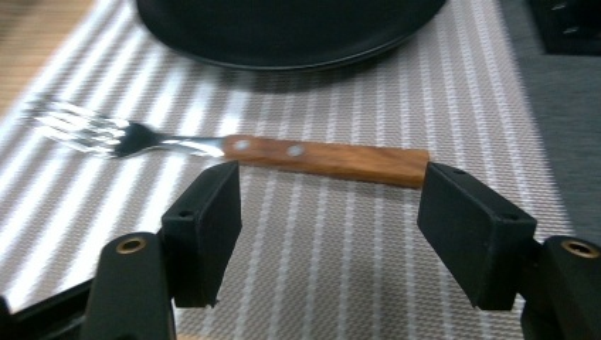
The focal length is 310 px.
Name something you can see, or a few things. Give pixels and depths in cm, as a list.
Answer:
- grey-and-white striped placemat (340, 240): 13.2 cm
- riveted brown wooden handle (329, 159): 14.2 cm

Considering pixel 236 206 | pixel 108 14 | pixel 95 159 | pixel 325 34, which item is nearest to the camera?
pixel 236 206

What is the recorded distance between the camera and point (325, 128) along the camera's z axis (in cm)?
16.4

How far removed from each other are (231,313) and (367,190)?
0.256 ft

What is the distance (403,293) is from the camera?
0.391 feet

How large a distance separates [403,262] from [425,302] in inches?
0.64

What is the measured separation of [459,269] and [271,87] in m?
0.14

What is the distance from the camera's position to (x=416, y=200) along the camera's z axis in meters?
0.14

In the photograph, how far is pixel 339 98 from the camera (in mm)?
175

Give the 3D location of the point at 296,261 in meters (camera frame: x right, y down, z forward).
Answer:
(-0.001, 0.038, 0.129)

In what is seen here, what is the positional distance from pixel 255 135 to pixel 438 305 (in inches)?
4.50

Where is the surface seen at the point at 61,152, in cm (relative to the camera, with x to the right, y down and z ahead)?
(-13.3, -1.0, 17.0)

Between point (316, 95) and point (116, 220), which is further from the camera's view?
point (316, 95)

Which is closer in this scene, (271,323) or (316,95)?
(271,323)

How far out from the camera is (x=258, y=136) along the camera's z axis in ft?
0.50

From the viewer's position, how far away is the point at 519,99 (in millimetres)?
164

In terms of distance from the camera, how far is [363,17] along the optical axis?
19.8cm

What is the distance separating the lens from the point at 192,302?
72 millimetres
